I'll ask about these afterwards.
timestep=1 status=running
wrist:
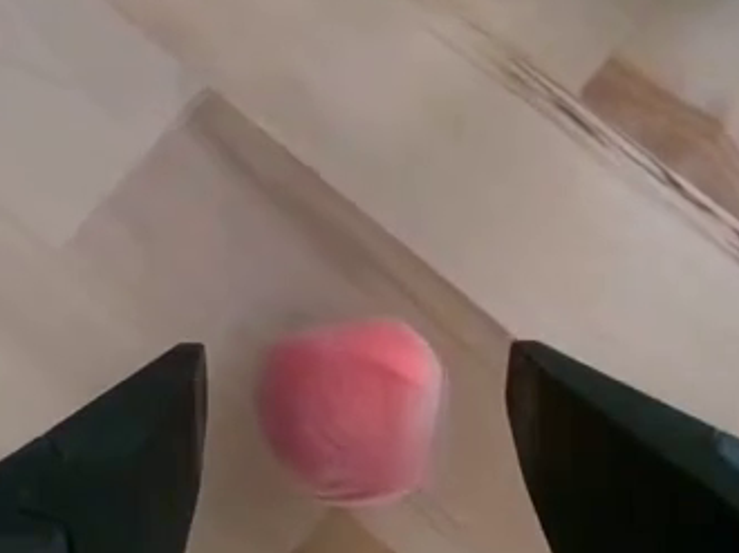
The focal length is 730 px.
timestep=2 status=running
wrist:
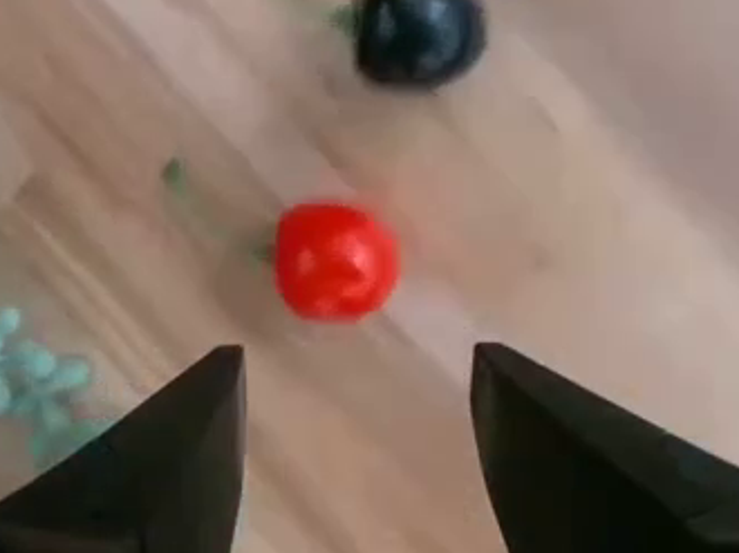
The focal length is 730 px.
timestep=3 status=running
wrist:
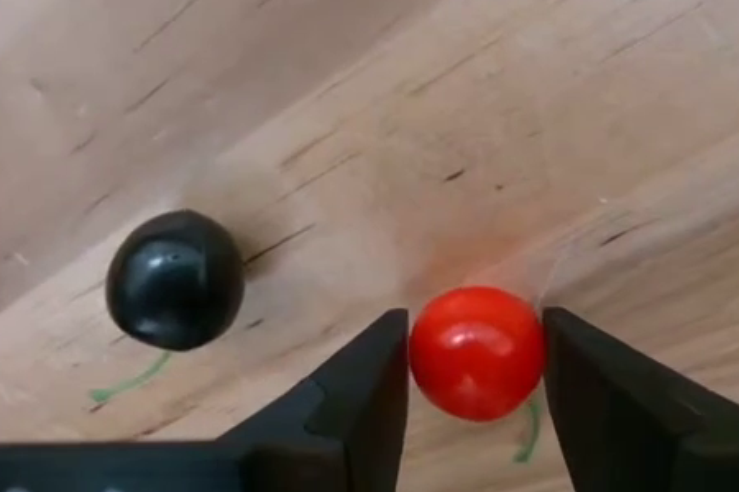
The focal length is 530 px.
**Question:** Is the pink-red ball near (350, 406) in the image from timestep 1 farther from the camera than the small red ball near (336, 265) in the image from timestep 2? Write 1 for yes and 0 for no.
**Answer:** 0

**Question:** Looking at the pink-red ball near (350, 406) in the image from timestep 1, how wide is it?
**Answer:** 2.8cm

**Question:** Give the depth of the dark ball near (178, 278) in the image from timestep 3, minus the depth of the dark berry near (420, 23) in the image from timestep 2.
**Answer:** -3.0cm

